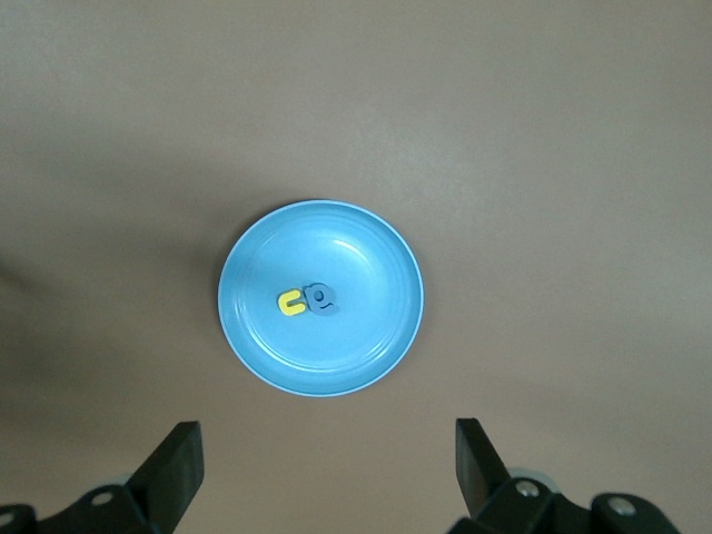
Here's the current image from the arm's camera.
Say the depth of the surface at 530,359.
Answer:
0.474 meters
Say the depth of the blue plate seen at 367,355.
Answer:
0.444 meters
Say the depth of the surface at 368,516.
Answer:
0.500 meters
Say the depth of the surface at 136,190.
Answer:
0.402 meters
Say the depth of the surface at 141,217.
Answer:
0.408 meters
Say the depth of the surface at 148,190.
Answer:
0.403 meters
